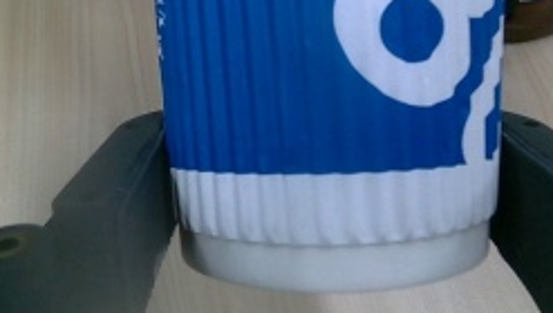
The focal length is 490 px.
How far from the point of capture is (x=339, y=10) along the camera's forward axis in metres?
0.059

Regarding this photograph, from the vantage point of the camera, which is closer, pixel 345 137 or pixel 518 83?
pixel 345 137

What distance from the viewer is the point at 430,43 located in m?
0.061

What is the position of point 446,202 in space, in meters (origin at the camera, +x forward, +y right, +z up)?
(0.067, 0.023, -0.006)

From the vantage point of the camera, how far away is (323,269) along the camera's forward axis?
0.067 m

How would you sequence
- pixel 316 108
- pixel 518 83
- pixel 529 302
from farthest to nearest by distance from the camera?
1. pixel 518 83
2. pixel 529 302
3. pixel 316 108

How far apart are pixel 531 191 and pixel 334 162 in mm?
37

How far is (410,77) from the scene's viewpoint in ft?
0.201

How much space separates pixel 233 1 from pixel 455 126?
0.034 meters

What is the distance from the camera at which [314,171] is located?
0.207ft

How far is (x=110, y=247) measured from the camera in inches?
2.43

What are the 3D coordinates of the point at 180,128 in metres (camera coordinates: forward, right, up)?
(0.073, -0.014, 0.004)

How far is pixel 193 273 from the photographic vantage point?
194 millimetres

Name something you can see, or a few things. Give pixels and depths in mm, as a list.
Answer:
- cup (325, 14): 59 mm

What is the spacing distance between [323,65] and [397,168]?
17 mm

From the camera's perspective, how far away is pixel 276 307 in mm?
187

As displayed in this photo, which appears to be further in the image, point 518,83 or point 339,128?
point 518,83
